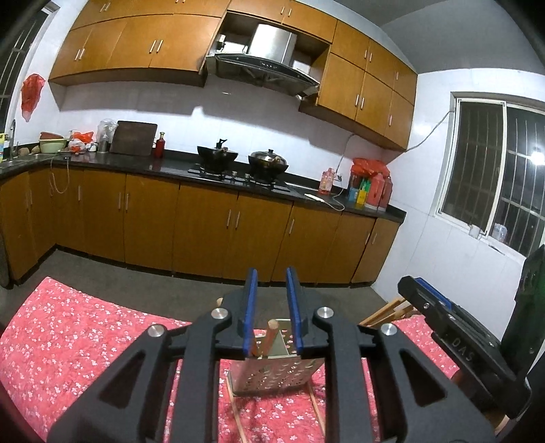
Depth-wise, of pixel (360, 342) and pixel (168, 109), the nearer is pixel (360, 342).
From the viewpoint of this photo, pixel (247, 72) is 1.28 meters away.
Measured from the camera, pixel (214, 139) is 1.65 meters away.
